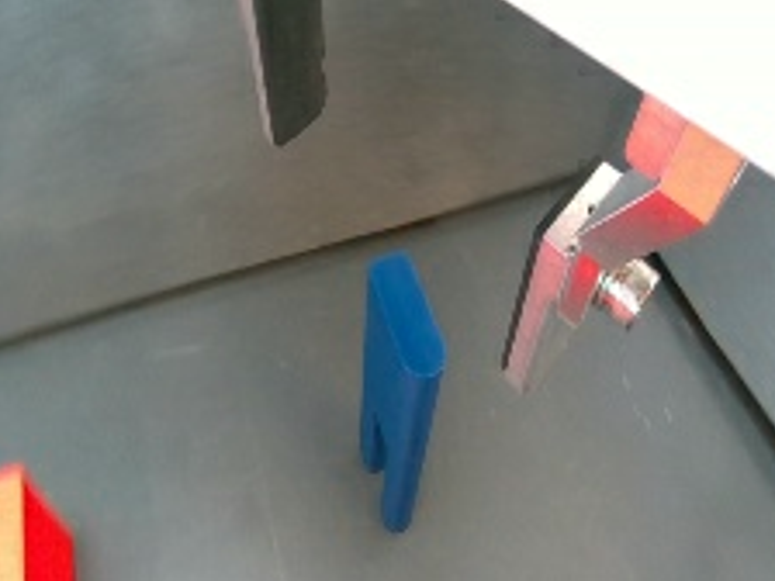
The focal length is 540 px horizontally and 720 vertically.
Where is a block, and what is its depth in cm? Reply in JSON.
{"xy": [403, 364], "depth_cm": 17.0}
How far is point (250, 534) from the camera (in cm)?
24.2
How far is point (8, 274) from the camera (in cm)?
26.9
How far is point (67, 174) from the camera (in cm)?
27.0
